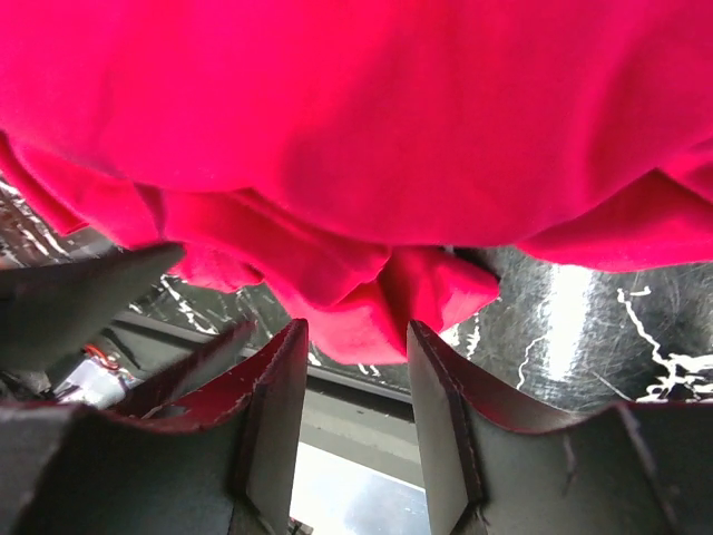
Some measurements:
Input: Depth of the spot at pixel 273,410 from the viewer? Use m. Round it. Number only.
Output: 0.09
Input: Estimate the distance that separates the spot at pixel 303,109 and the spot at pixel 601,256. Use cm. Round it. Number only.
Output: 9
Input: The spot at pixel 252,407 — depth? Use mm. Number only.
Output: 80
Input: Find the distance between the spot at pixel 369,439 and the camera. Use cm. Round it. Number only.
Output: 37
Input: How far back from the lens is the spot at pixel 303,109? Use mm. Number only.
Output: 96
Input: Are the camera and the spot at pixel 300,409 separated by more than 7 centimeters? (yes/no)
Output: Yes.
